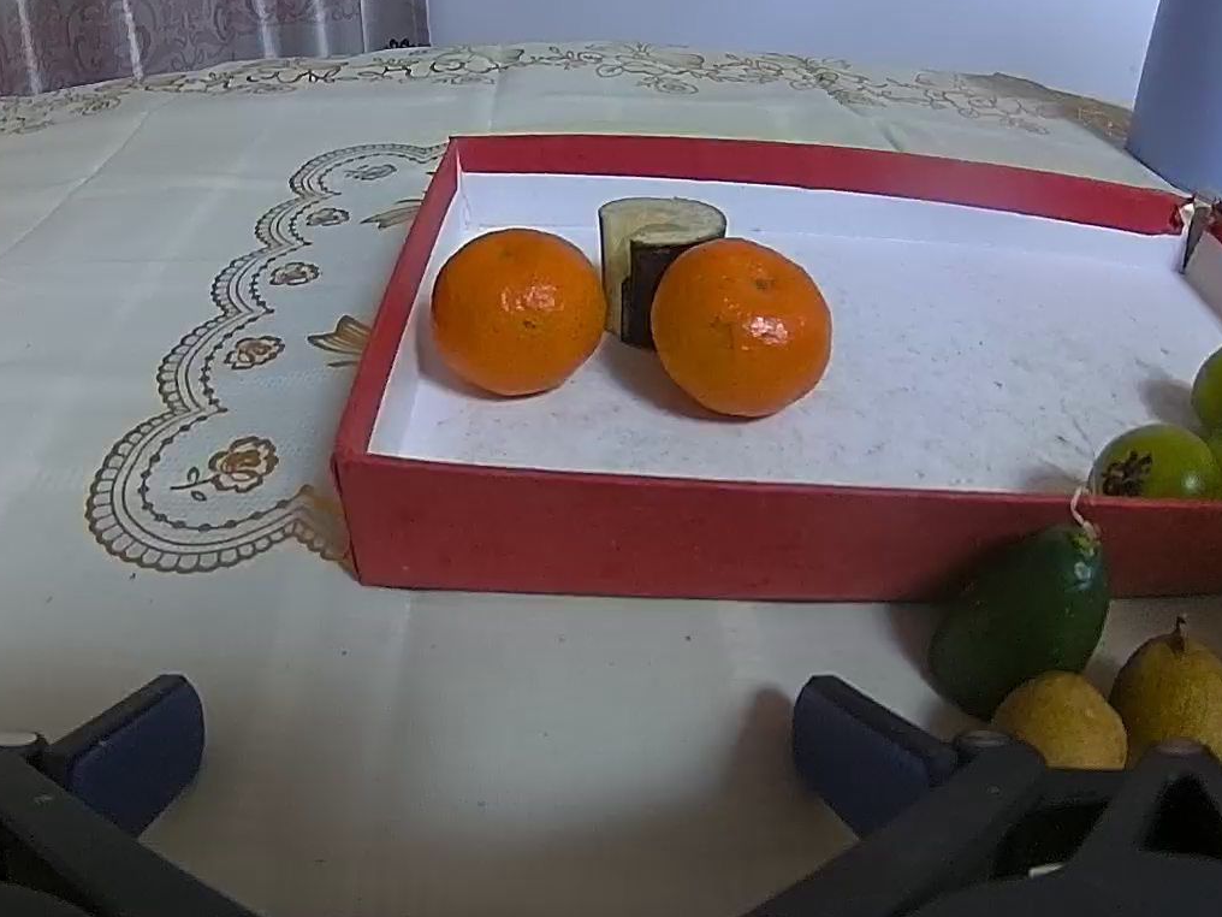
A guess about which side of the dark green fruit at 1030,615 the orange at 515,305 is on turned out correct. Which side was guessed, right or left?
Left
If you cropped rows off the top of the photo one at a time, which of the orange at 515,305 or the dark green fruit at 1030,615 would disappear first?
The orange
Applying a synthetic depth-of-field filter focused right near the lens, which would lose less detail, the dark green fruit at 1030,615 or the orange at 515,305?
The dark green fruit
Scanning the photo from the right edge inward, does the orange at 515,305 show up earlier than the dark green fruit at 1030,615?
No
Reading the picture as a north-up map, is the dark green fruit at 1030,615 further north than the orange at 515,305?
No
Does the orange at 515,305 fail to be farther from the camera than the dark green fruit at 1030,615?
No
